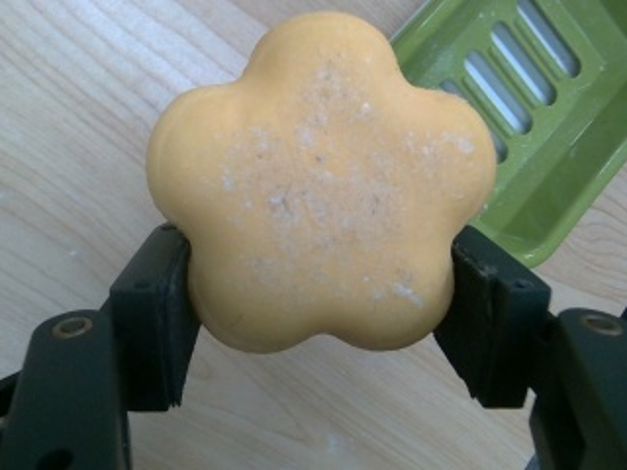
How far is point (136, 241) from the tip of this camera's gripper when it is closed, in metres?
0.077

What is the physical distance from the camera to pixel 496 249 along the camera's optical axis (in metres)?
0.089

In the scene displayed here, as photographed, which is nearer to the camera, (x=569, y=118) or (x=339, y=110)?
(x=339, y=110)

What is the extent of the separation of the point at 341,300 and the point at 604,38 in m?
0.192

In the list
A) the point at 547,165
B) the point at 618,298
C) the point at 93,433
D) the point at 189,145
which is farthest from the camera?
the point at 618,298

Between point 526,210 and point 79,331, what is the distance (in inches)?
6.53

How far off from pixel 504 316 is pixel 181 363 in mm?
58

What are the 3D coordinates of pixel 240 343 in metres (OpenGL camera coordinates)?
(-0.014, -0.021, -0.081)

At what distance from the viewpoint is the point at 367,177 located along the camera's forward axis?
77 mm

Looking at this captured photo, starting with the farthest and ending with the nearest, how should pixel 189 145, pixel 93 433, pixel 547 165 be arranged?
pixel 547 165
pixel 189 145
pixel 93 433

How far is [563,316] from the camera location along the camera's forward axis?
0.073m

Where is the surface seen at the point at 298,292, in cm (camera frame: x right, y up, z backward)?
(-0.3, -1.1, -7.7)

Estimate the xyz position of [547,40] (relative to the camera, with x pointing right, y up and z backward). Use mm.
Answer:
(101, 84, -189)

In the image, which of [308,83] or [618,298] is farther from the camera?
[618,298]

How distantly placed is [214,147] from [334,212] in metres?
0.024

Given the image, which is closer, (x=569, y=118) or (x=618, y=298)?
(x=569, y=118)

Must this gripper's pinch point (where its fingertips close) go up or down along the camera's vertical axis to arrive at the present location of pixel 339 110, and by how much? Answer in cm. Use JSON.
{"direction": "up", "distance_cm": 3.0}

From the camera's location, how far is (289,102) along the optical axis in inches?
2.89

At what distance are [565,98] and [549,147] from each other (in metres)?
0.025

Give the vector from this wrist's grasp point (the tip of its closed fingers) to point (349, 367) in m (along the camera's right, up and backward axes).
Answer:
(0.013, -0.046, -0.064)

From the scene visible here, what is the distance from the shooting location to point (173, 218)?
78 mm

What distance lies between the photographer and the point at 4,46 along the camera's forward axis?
0.137 meters

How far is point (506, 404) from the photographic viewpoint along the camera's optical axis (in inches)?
3.19

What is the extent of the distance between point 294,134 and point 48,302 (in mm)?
122

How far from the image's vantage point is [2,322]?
0.459 feet

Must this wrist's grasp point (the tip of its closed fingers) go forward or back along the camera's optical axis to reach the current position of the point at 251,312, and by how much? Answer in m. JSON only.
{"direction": "back", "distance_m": 0.035}

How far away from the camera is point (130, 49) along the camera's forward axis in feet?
0.487
